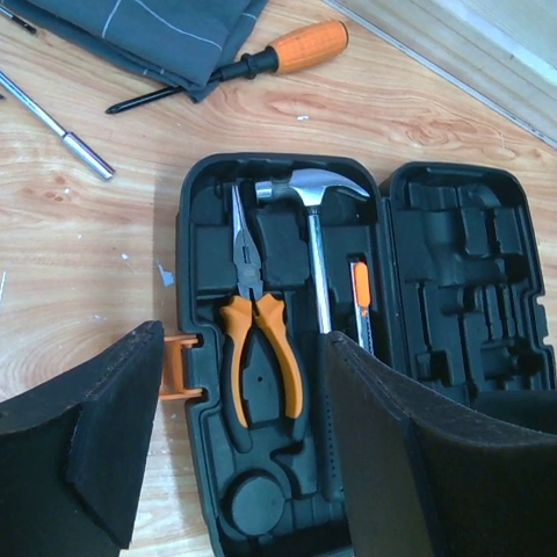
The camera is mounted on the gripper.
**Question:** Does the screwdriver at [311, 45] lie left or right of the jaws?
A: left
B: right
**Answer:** B

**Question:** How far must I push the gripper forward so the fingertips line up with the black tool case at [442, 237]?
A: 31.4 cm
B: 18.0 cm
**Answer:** B

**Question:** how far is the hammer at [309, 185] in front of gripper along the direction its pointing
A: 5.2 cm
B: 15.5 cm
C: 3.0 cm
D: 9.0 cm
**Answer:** B

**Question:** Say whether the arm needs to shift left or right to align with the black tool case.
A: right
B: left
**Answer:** A

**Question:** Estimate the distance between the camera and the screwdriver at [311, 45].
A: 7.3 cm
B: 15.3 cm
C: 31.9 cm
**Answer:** C

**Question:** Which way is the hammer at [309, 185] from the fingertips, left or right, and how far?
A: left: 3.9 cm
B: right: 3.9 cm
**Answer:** B

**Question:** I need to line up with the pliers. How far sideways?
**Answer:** right: 0.3 cm

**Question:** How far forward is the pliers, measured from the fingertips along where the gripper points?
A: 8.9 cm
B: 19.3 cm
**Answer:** A

